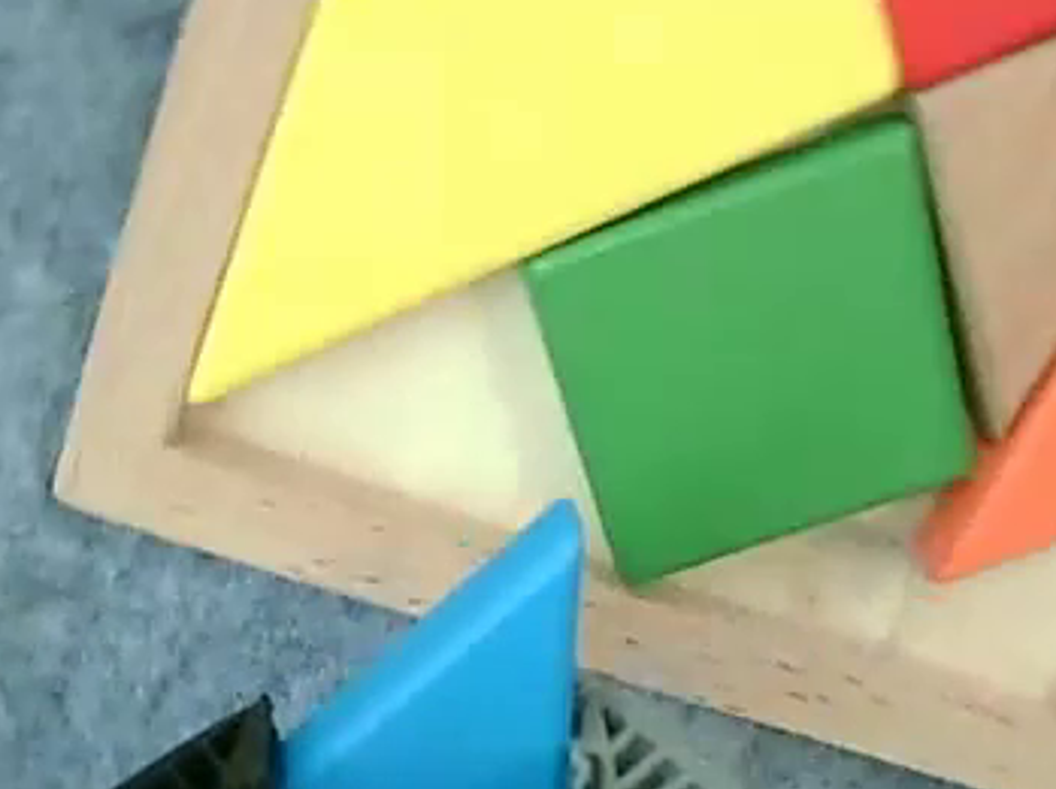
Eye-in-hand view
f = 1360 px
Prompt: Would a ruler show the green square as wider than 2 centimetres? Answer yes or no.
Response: Yes

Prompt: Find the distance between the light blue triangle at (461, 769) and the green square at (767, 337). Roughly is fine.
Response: Taking depth into account, the light blue triangle and the green square are 5 centimetres apart.

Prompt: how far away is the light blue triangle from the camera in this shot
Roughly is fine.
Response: The photo places the light blue triangle at a depth of 12 centimetres.

